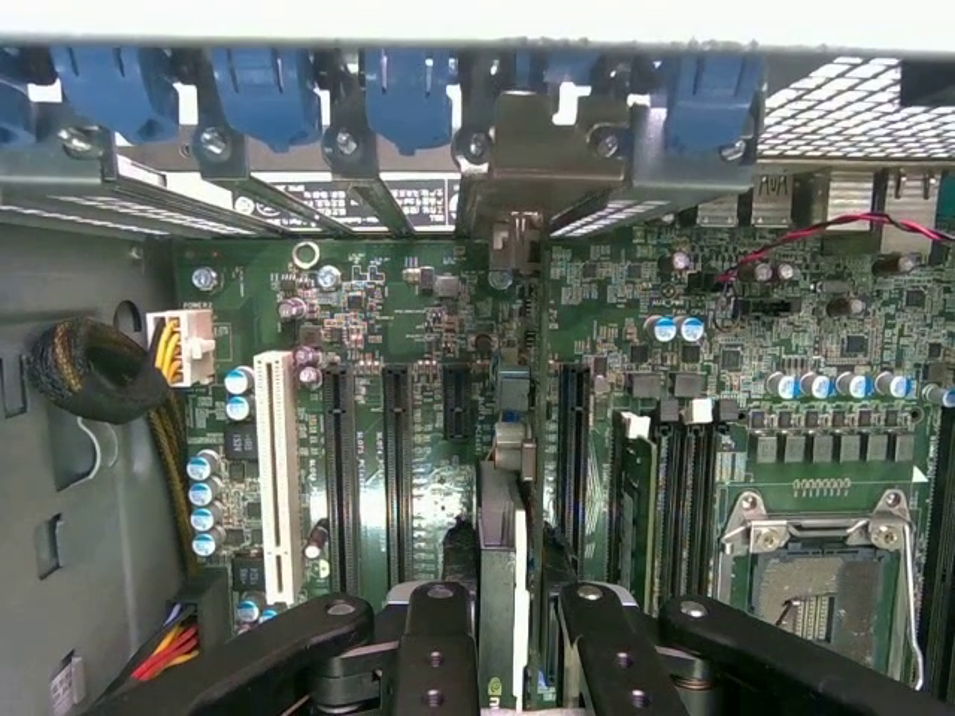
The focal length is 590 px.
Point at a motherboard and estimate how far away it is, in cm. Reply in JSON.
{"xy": [705, 433], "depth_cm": 20.7}
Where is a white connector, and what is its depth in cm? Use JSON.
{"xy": [194, 351], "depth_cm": 18.3}
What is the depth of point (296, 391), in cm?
20.2
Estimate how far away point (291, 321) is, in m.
0.201
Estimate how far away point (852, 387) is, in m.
0.205
